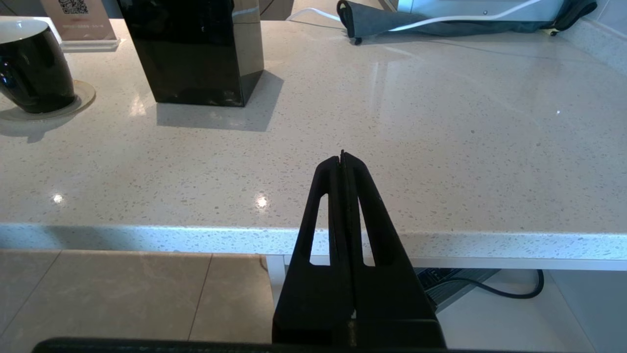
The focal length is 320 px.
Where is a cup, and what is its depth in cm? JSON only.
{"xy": [34, 68], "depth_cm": 38.3}
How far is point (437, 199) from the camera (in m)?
0.333
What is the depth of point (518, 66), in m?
0.576
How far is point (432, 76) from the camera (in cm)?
53.8
